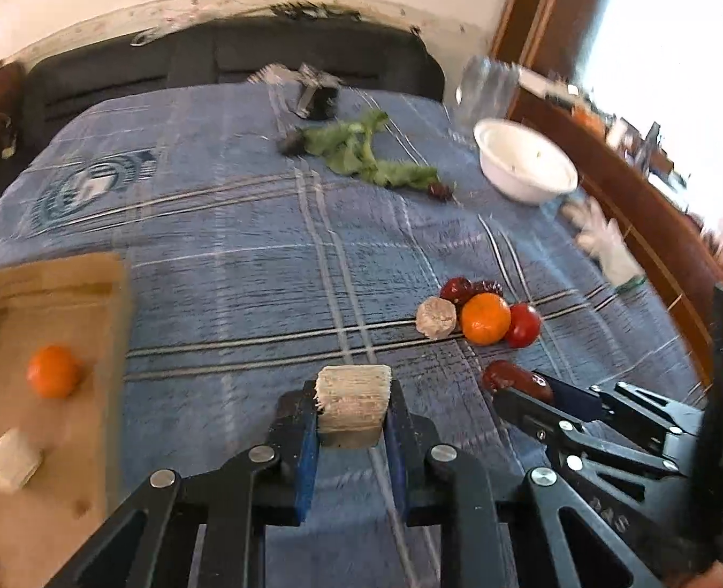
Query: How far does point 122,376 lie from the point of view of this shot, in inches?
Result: 5.8
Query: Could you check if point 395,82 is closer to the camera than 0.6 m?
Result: No
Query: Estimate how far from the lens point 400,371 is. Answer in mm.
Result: 193
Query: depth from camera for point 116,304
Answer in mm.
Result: 141
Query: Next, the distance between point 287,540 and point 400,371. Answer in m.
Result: 0.116
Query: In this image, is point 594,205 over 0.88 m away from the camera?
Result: No
